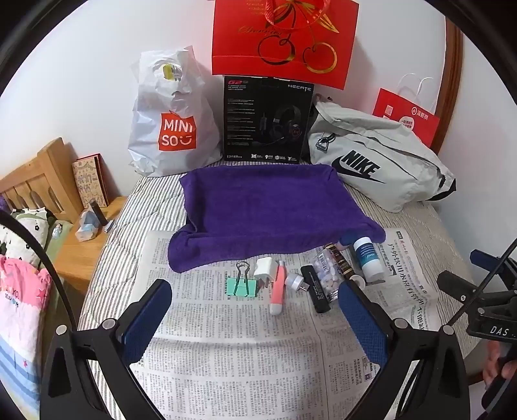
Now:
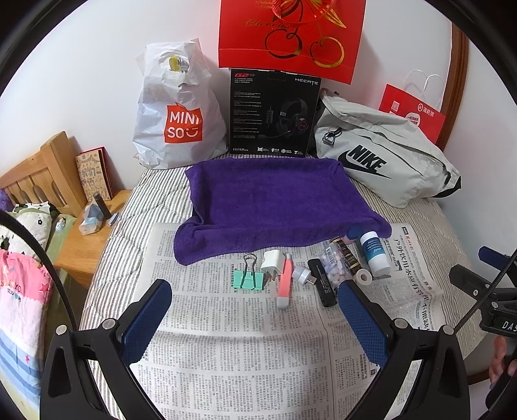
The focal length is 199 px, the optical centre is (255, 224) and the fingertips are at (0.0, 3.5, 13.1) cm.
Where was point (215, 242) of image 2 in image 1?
[208, 250]
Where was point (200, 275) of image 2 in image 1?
[194, 282]
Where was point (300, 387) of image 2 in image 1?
[294, 393]
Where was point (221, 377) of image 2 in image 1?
[216, 383]
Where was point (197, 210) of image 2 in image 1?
[191, 218]
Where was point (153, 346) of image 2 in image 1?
[148, 352]
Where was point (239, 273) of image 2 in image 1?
[232, 281]
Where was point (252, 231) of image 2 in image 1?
[245, 239]
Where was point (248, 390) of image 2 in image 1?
[243, 396]
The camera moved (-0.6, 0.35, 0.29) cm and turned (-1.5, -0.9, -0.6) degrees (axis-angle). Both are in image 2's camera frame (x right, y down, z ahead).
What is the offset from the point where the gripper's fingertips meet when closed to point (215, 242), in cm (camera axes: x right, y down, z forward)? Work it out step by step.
Match in image 1: (208, 250)
Lens distortion: small
Without the rotation = (208, 250) rotated by (1.5, 0.9, 0.6) degrees = (211, 244)
Parallax in x = 211 - 215 = -4 px, too small to triangulate
Estimated depth ≈ 29.1 cm
Right of the camera ≈ -6.1 cm
Down from the camera ≈ 2.7 cm
Offset = (right, down, depth) - fingertips = (-6.1, 2.7, 29.1) - (0.0, 3.5, 13.1) = (-6.1, -0.8, 16.0) cm
Between the fingers? no
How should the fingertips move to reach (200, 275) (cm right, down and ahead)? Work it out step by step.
Match in image 1: (194, 282)
Lens distortion: small
Without the rotation = (194, 282) rotated by (1.5, 0.9, 0.6) degrees = (197, 276)
Parallax in x = 197 - 200 = -3 px, too small to triangulate
Estimated depth ≈ 27.8 cm
Right of the camera ≈ -8.2 cm
Down from the camera ≈ 7.5 cm
Offset = (right, down, depth) - fingertips = (-8.2, 7.5, 27.8) - (0.0, 3.5, 13.1) = (-8.2, 4.0, 14.7) cm
Between the fingers? no
